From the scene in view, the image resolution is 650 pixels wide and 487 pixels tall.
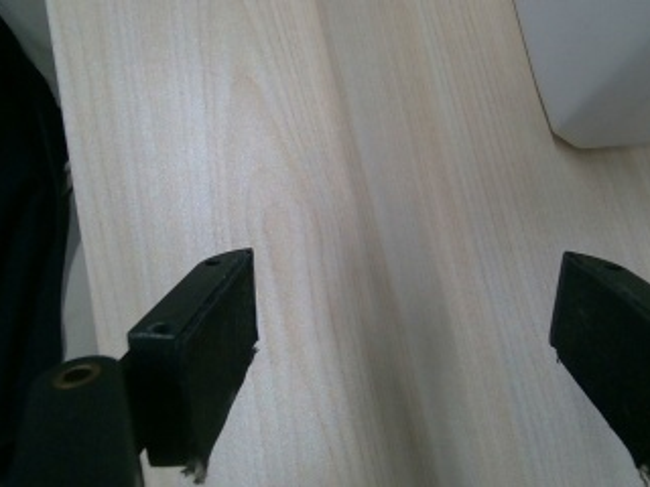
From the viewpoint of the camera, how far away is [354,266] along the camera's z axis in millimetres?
156

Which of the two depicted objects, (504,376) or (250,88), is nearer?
(504,376)

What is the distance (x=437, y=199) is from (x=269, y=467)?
109mm

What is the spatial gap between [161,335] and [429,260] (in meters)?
0.105

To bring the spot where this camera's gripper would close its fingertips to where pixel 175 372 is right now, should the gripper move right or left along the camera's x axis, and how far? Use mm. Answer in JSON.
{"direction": "left", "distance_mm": 40}

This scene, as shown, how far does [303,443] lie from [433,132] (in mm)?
118

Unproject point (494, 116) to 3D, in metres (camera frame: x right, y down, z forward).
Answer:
(0.062, -0.046, 0.156)

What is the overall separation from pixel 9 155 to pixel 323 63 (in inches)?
7.38

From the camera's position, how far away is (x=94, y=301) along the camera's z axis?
0.540 feet

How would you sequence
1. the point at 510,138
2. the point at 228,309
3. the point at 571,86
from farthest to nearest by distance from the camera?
the point at 510,138
the point at 571,86
the point at 228,309

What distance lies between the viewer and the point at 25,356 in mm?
250

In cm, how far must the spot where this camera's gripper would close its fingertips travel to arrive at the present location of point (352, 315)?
4.7

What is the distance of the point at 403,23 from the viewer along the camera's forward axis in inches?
6.46

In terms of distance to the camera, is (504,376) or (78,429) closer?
(78,429)

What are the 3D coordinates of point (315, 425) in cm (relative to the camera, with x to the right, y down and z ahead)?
(-0.3, 6.2, 15.1)

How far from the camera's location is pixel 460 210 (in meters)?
0.154

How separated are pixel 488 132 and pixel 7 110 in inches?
9.95

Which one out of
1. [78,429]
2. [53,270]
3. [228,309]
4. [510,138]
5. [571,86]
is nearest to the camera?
[78,429]

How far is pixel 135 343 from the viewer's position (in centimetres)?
6.8

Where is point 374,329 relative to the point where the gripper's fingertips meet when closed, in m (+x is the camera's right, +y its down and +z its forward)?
(-0.001, 0.024, 0.041)

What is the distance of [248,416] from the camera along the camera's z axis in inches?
6.04

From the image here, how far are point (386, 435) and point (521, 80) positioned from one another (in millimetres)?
136

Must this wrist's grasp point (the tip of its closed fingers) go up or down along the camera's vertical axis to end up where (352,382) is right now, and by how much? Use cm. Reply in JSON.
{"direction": "down", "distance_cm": 4.1}

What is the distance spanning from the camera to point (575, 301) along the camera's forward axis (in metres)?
0.086

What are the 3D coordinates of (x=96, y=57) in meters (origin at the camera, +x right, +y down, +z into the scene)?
(-0.086, -0.071, 0.174)

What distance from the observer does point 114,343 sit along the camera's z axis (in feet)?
0.530

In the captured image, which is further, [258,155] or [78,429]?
[258,155]
